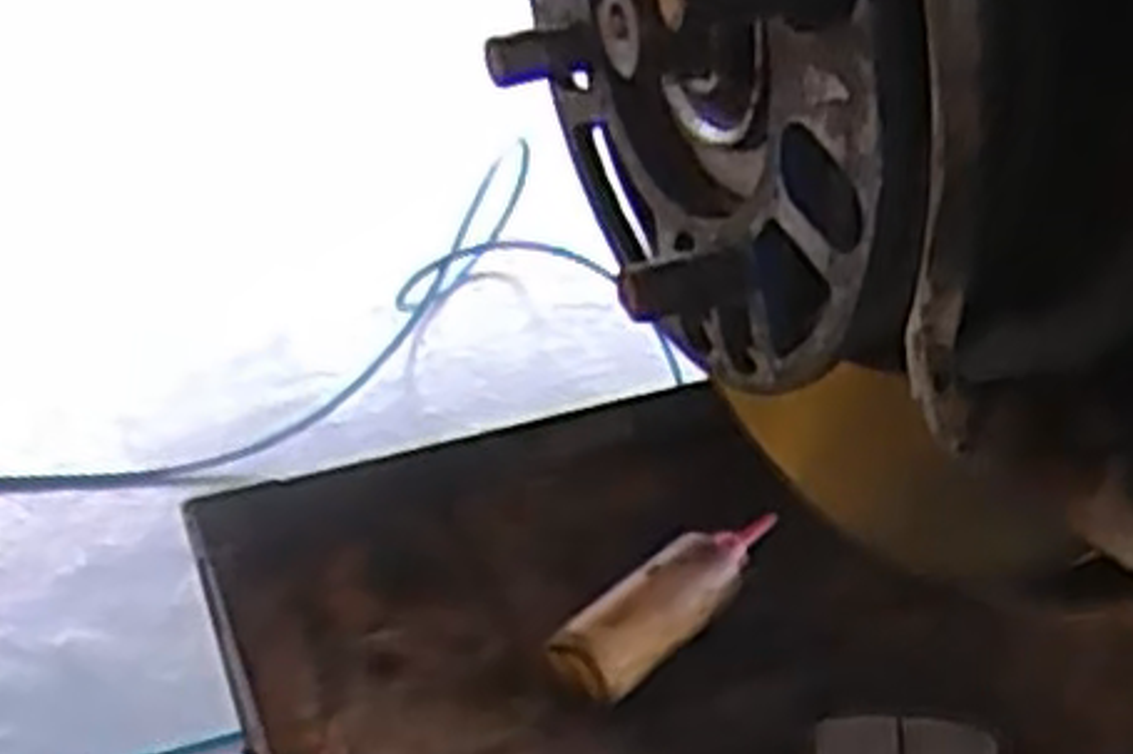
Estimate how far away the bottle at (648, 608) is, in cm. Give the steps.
Edge pixels: (569, 686), (769, 512)
Physical size ≈ 12.9 cm
Size in pixels = sqrt((769 - 569)^2 + (686 - 512)^2) = 265 px
Focal length ≈ 1550 px
Distance = focal length * physical size / size in pixels = 1550 * 12.9 / 265 = 75.5 cm
